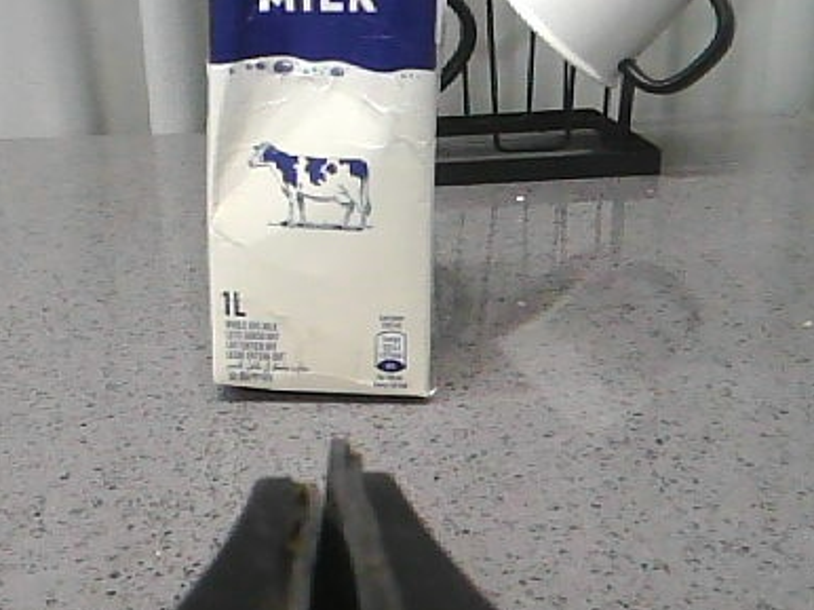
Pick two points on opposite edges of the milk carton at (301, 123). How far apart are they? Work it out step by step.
Physical size ≈ 7.1 cm
Opposite edges: (205, 123), (435, 123)
Size in the image = 435 − 205 = 230 px
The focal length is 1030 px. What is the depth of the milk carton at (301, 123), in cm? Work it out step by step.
Depth = focal length × physical size ÷ size in the image = 1030 × 7.1 ÷ 230 = 31.8 cm
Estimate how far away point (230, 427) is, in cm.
33.9
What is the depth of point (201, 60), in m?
0.763
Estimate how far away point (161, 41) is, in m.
0.755
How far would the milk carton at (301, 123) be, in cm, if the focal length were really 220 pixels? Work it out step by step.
Depth = focal length × physical size ÷ size in the image = 220 × 7.1 ÷ 230 = 6.8 cm
